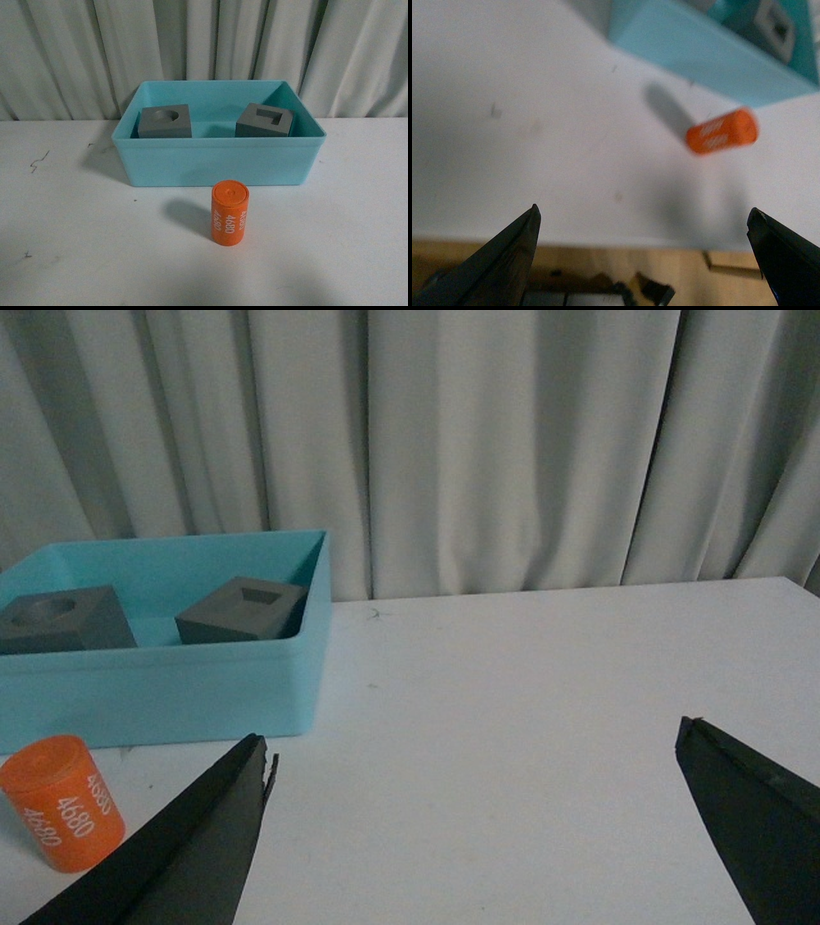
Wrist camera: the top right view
Operator: How far back from the lens is the orange cylinder at (723, 130) in cm?
Robot: About 30.5 cm.
Operator: Sideways move to line up with the orange cylinder at (723, 130), please. [cm]
Robot: 12.0 cm to the right.
